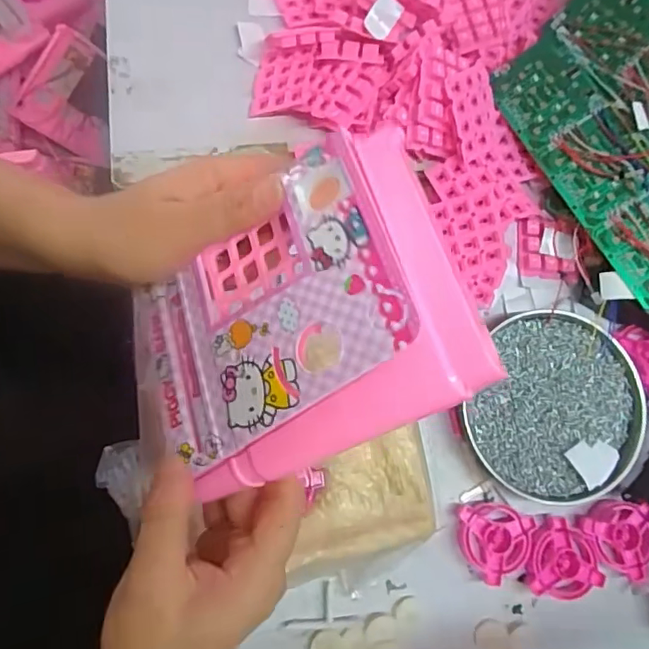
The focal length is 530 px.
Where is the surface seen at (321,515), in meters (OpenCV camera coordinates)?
(-0.002, 0.128, 0.357)

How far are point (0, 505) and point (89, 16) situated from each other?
0.698 m

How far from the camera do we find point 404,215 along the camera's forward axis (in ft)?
0.739

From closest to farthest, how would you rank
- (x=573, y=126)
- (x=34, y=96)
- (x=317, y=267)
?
(x=317, y=267)
(x=573, y=126)
(x=34, y=96)

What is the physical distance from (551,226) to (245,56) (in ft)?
0.924

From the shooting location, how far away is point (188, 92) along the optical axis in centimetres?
42.5

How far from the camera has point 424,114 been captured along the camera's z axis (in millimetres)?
385

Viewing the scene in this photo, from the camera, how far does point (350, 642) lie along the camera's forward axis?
0.362 m

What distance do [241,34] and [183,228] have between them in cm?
26.6

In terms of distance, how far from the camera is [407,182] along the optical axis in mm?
235

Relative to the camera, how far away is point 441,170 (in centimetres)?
40.4

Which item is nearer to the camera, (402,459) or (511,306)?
(402,459)

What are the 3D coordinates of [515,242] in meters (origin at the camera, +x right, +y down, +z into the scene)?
(0.153, -0.066, 0.427)

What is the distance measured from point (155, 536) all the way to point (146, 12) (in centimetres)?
41.1

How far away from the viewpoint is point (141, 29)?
43.2 centimetres

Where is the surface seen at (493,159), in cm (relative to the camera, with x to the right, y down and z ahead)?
(13.1, -12.8, 41.2)

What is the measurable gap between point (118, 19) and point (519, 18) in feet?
1.081

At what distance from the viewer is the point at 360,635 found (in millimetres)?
364

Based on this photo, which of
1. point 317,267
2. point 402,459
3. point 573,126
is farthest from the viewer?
point 573,126

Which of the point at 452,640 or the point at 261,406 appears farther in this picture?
the point at 452,640

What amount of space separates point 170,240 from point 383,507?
226 mm

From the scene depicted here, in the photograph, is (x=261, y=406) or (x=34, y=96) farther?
(x=34, y=96)

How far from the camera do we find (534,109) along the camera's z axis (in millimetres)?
413
